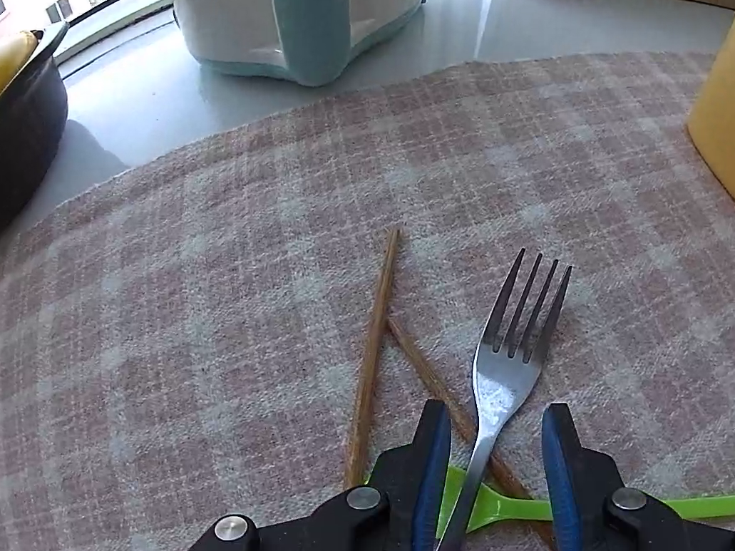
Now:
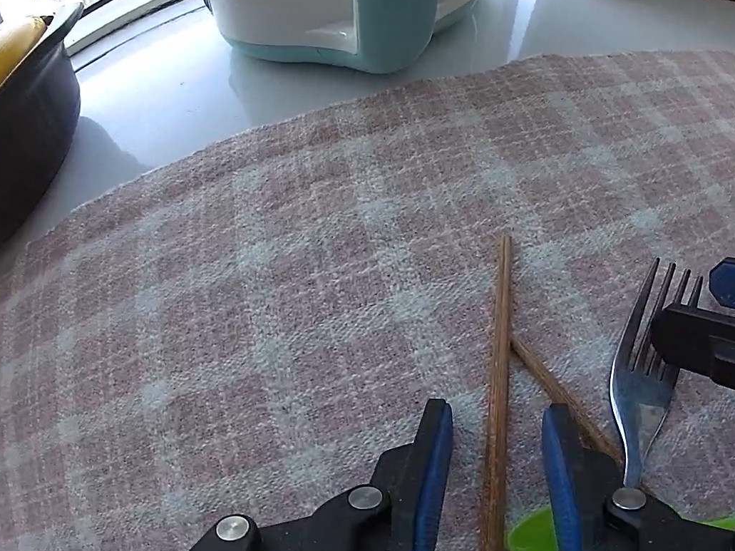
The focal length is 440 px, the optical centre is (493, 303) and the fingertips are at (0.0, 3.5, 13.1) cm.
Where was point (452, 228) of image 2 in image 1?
[352, 223]
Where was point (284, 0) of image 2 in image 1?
[235, 20]
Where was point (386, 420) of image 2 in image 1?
[278, 383]
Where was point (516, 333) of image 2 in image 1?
[393, 314]
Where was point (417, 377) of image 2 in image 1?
[306, 349]
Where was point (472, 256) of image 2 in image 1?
[365, 248]
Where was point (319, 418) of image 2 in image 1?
[229, 379]
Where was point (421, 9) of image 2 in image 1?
[335, 28]
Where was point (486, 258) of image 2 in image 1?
[377, 249]
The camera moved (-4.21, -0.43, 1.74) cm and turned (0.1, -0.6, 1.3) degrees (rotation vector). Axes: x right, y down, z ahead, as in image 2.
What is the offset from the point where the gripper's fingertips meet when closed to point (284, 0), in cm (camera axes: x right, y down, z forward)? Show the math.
In image 1: (235, 20)
Lens distortion: too large to triangulate
Estimated depth ≈ 15.1 cm
Right of the camera ≈ -9.7 cm
Down from the camera ≈ -14.1 cm
From the fingertips = (right, down, depth) − fingertips = (-9.7, -14.1, 15.1) − (0.0, 3.5, 13.1) = (-9.7, -17.6, 2.0) cm
Between the fingers? no
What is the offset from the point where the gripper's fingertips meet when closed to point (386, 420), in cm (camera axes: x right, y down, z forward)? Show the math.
In image 1: (278, 383)
Lens distortion: too large to triangulate
Estimated depth ≈ 12.4 cm
Right of the camera ≈ -3.2 cm
Down from the camera ≈ 3.5 cm
From the fingertips = (right, down, depth) − fingertips = (-3.2, 3.5, 12.4) − (0.0, 3.5, 13.1) = (-3.2, 0.0, -0.7) cm
Between the fingers? maybe
